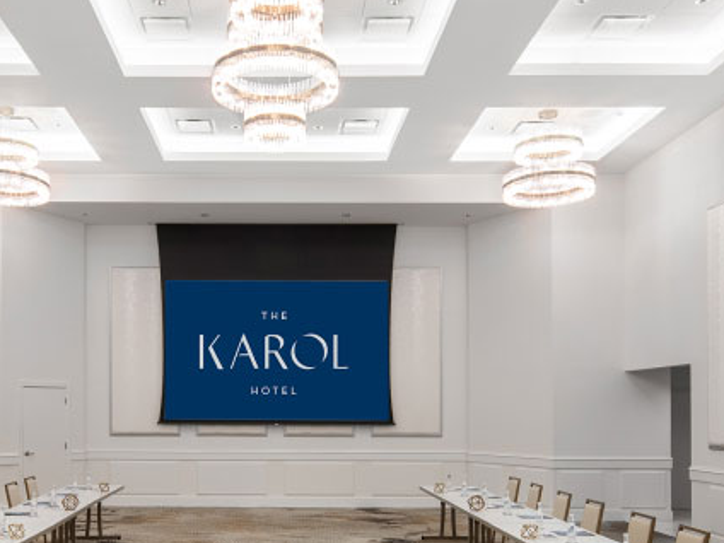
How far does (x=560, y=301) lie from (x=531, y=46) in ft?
16.8

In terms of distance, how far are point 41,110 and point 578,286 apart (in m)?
7.99

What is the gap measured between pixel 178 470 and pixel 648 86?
29.5 feet

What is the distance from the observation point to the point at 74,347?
13962 mm

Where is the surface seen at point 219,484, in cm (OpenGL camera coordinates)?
(-234, -349, -1421)

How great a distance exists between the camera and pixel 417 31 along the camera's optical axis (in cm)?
893

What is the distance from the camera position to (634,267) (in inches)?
526

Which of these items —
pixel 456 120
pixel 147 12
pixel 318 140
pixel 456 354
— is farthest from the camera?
pixel 456 354

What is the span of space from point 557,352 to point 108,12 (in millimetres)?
8230

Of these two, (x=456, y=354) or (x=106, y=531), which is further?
(x=456, y=354)

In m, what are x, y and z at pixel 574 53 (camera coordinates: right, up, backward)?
(2.11, 2.17, -9.43)

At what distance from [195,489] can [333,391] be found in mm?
2767

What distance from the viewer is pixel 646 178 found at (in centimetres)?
1291

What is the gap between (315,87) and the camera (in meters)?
6.58

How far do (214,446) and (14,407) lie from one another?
325cm

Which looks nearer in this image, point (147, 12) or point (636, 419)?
point (147, 12)

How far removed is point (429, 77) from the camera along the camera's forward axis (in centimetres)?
917

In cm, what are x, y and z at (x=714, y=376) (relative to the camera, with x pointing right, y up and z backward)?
(405, -124, -1073)

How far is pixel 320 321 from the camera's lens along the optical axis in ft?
47.9

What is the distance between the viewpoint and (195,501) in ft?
46.2

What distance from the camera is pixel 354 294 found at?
48.3ft

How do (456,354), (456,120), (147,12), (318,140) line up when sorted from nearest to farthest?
(147,12)
(456,120)
(318,140)
(456,354)
